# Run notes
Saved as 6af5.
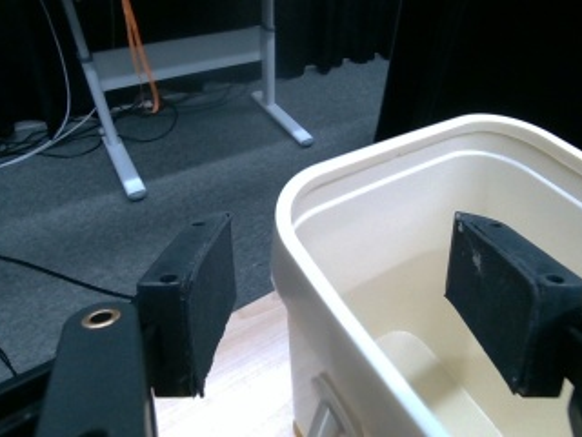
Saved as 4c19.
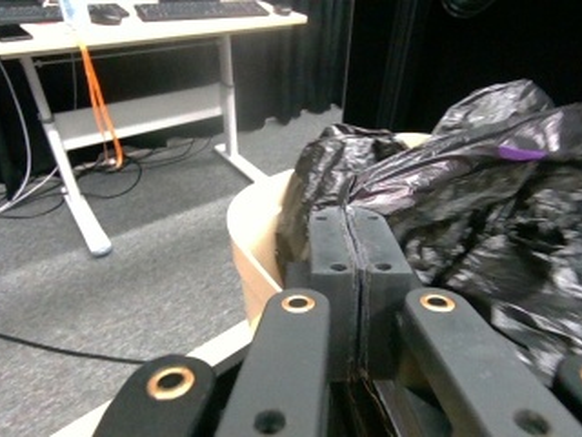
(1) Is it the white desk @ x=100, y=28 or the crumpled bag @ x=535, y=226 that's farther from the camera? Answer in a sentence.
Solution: Between the white desk @ x=100, y=28 and the crumpled bag @ x=535, y=226, the more distant from the lens is the white desk.
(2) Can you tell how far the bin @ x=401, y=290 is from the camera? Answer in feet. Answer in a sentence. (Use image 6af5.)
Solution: The distance from the camera to the bin @ x=401, y=290 is 1.0 feet.
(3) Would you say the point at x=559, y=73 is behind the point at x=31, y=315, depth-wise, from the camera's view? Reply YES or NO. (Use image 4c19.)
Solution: NO
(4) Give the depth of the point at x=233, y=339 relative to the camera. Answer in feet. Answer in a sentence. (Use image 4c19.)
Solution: The range from the camera to the point at x=233, y=339 is 1.6 feet.
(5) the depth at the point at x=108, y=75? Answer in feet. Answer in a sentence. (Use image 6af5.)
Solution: Seen from the camera, the point at x=108, y=75 lies at a depth of 5.0 feet.
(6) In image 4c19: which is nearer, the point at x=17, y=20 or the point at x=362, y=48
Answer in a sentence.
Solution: Comparing the point at x=17, y=20 and the point at x=362, y=48, the smaller distance from the camera belongs to the point at x=17, y=20.
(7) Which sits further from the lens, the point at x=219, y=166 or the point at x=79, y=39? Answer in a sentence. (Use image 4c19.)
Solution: Measured from the camera, the farther of the point at x=79, y=39 and the point at x=219, y=166 is the point at x=219, y=166.
